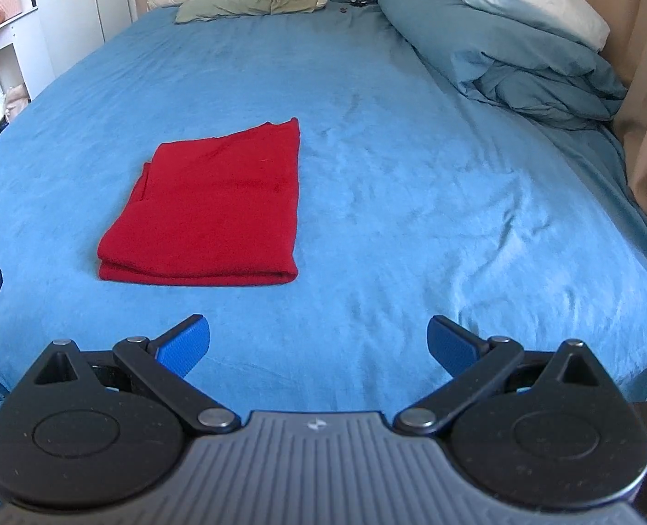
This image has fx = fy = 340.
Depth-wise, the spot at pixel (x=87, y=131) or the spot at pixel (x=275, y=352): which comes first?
the spot at pixel (x=275, y=352)
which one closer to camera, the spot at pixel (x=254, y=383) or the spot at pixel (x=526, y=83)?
the spot at pixel (x=254, y=383)
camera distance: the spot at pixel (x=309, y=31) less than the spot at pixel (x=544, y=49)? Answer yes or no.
no
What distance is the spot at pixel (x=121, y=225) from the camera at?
0.323 m
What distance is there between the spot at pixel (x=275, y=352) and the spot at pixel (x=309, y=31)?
1.077 m
